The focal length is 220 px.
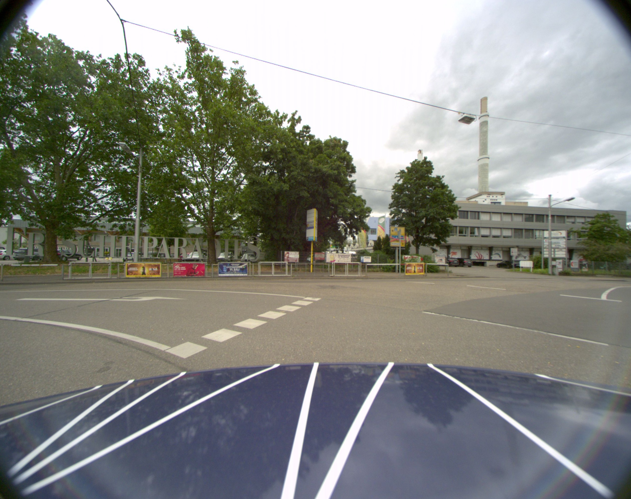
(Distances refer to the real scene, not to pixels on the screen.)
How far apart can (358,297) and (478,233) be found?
48.2 meters

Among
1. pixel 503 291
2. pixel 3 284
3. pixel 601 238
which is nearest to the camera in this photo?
pixel 503 291

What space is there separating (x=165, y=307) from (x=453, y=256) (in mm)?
51796

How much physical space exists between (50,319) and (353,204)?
18.3 metres

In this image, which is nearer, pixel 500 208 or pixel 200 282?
pixel 200 282

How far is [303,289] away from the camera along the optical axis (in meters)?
10.0

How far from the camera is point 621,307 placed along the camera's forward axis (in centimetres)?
765

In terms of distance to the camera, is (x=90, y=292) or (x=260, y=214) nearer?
(x=90, y=292)

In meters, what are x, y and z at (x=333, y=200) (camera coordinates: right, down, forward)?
(1.36, -4.05, 17.49)

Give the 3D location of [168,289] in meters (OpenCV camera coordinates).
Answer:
(-6.70, 1.67, 9.98)

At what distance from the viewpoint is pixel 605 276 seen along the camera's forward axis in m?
27.4

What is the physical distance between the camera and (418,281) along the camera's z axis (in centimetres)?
1495

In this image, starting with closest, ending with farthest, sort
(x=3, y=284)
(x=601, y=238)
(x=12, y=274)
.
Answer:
(x=3, y=284) < (x=12, y=274) < (x=601, y=238)

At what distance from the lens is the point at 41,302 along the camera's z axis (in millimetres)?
7030

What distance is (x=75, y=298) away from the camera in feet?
25.2

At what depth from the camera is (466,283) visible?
13.9m

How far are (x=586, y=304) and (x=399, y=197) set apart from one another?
16337 millimetres

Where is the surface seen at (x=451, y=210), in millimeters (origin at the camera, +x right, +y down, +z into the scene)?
(12777, -3920, 21028)

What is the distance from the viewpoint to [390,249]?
69.2 ft

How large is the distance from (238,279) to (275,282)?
2.83m

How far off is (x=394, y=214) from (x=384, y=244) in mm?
3279

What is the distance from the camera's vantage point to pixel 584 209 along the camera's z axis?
4705 centimetres

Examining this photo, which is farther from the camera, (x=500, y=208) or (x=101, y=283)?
(x=500, y=208)
